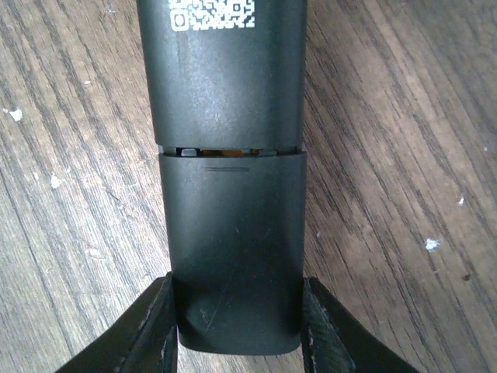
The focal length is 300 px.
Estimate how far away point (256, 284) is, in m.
0.082
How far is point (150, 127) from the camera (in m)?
0.115
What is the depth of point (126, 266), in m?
0.116
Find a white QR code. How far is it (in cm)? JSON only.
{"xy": [190, 15], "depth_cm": 6.4}
